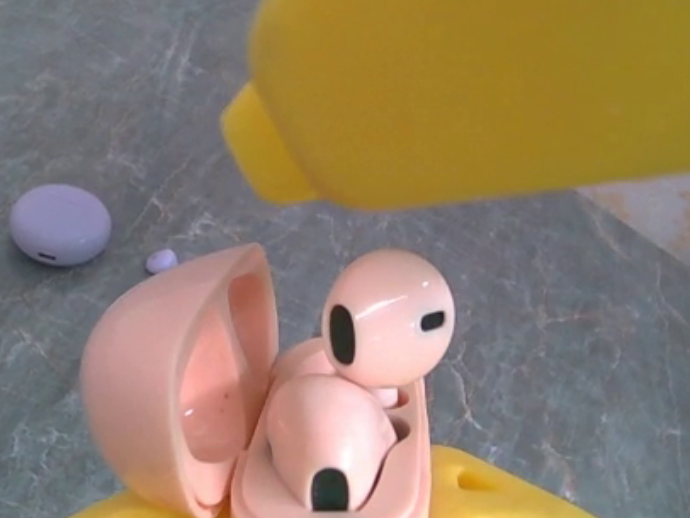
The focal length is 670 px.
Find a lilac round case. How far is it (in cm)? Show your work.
Position in the image: (58, 223)
Edge pixels: (11, 225), (111, 225)
Span in pixels = 111 − 11 = 100 px
Actual span ≈ 4.8 cm
Depth = focal length × actual span / span in pixels = 670 × 4.8 / 100 = 32.2 cm
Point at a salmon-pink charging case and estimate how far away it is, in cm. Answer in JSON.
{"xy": [184, 452], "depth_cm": 6.1}
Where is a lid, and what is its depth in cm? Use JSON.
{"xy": [175, 364], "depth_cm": 6.1}
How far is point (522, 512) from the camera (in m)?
0.07
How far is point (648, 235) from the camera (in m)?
0.66
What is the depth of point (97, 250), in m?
0.34
